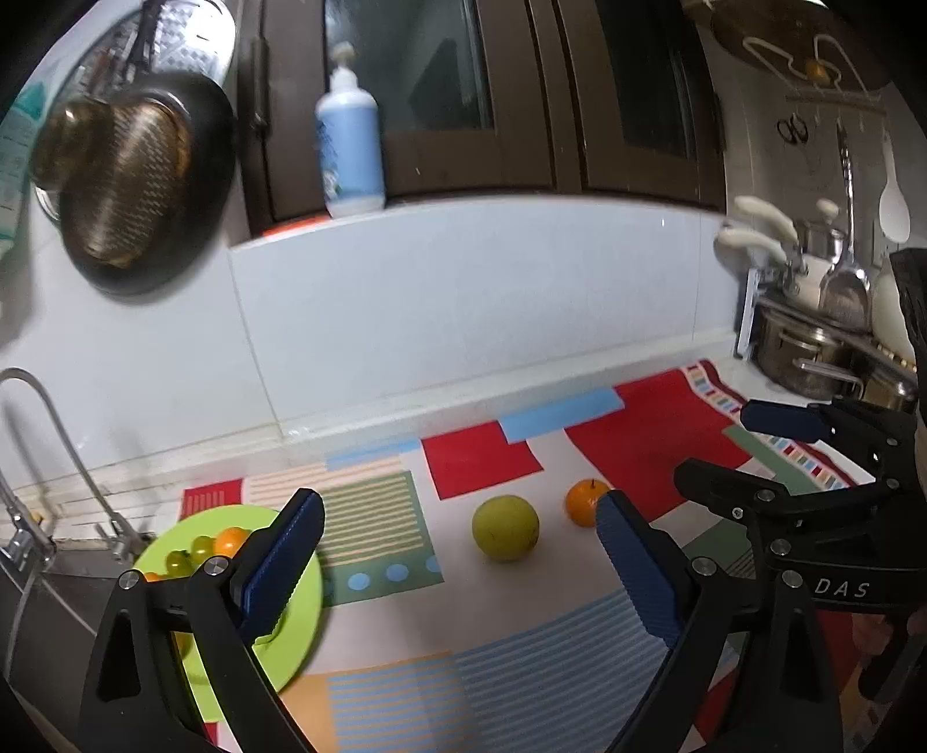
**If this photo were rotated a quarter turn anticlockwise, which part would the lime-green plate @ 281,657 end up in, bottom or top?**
bottom

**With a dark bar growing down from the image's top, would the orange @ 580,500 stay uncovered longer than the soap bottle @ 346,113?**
yes

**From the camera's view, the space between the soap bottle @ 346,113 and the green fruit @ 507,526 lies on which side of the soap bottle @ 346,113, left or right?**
right

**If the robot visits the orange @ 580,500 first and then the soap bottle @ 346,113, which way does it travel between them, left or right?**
left

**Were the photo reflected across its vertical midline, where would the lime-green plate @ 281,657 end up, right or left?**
right

